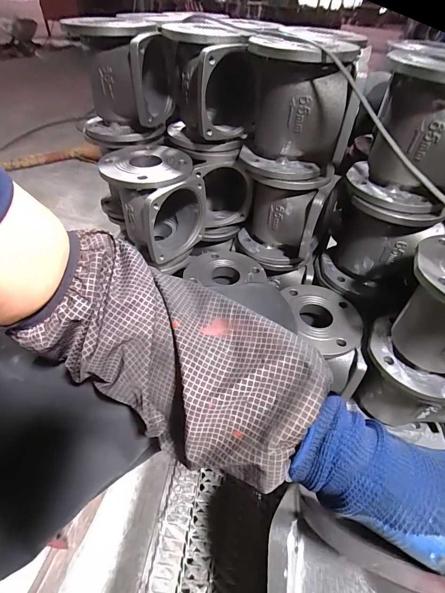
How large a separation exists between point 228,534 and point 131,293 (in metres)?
0.443

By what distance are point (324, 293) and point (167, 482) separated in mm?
456

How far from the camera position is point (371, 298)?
26.08 inches

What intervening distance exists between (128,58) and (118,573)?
2.835 feet

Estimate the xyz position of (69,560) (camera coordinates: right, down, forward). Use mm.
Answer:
(-233, 403, 500)

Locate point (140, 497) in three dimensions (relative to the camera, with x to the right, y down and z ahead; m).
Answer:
(-0.145, 0.356, 0.581)

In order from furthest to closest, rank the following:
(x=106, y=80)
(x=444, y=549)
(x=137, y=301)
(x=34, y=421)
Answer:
(x=106, y=80), (x=34, y=421), (x=137, y=301), (x=444, y=549)

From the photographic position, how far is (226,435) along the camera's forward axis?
0.199 meters

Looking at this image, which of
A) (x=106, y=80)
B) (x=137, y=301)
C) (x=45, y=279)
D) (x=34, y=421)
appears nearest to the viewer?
(x=45, y=279)

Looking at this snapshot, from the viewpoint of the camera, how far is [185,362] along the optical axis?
7.90 inches

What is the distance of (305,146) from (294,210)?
0.388ft

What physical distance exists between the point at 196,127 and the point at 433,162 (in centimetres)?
44.0

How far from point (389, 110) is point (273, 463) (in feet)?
2.008

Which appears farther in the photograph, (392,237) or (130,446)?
(392,237)

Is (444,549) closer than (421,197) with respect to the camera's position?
Yes

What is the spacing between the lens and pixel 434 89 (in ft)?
1.441

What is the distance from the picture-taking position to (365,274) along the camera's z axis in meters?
0.662

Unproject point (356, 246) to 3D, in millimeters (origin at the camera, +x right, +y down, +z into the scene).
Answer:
(263, -98, 640)

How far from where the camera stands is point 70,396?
10.65 inches

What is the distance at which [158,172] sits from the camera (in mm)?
607

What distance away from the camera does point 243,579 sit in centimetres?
43.8

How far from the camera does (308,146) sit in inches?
23.23

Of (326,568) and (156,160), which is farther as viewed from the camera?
(156,160)
